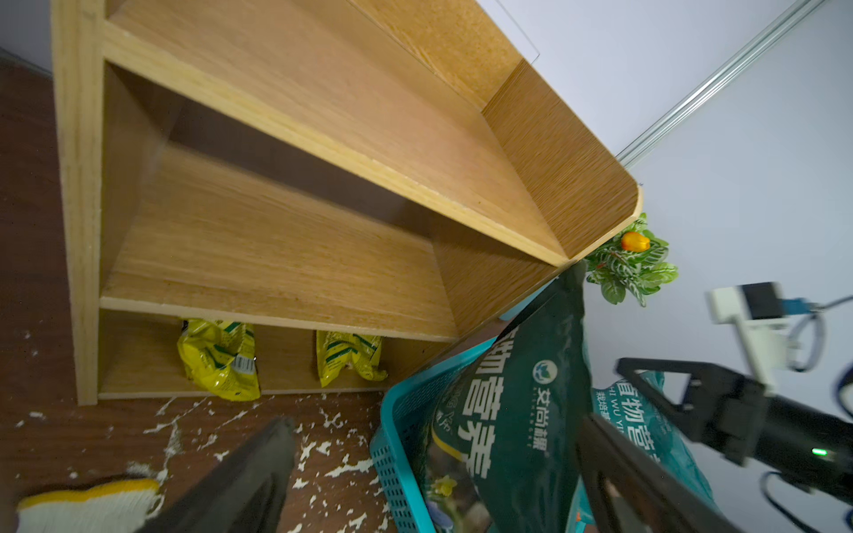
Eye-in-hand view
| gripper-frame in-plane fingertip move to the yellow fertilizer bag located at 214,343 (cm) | left 20.5 and down 10.6 |
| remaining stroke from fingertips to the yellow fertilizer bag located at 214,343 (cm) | 16.1 |
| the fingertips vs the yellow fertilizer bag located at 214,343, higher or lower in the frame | lower |
